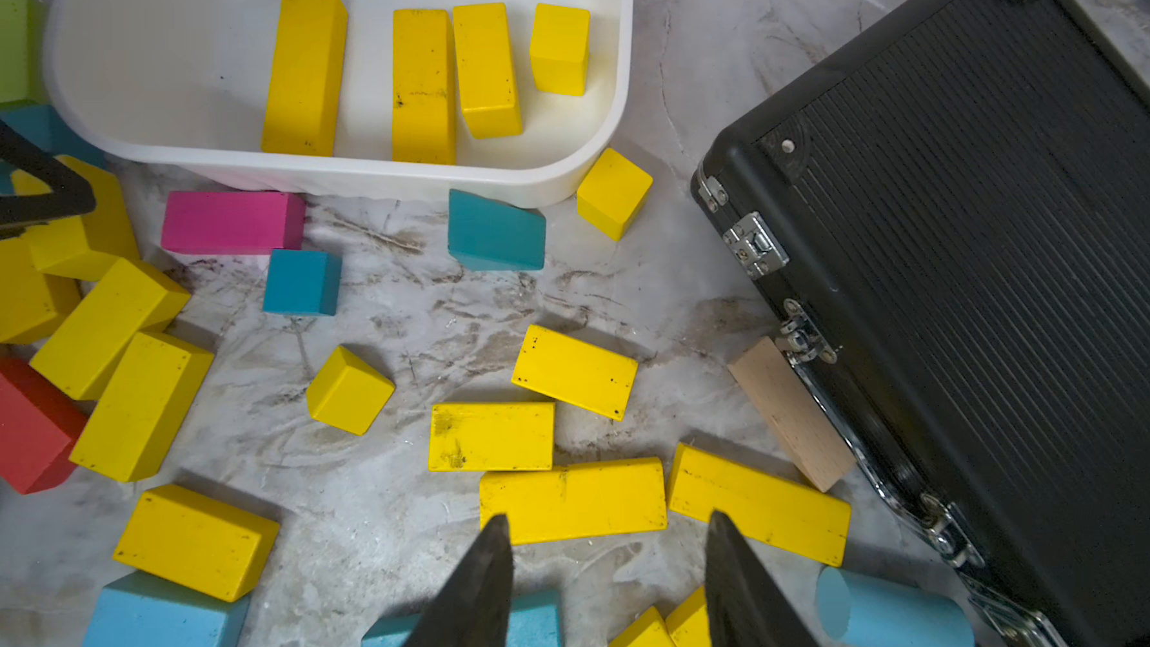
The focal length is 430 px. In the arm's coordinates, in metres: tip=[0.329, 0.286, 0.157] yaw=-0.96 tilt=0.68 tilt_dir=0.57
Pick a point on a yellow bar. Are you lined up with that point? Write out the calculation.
Yellow bar: pixel (572, 500)
Going straight down, the gripper lands at: (601, 454)
Offset right in the picture ≈ -0.014 m
Offset up in the picture ≈ -0.018 m
Picture right, in the arm's axes = (cos(yaw), sin(yaw)) = (cos(-0.96), sin(-0.96)) = (0.574, -0.819)
Picture up, in the arm's axes = (-sin(yaw), cos(yaw)) = (0.819, 0.574)
Move = offset right × picture right + offset up × picture up = -0.014 × (0.574, -0.819) + (-0.018) × (0.819, 0.574) = (-0.023, 0.001) m
Target = tip + move = (0.329, 0.286) + (-0.023, 0.001) = (0.306, 0.287) m
Length of the move = √((-0.023)² + 0.001²) = 0.023 m
Lined up (within 0.02 m)? 0.023 ≥ 0.02, so no
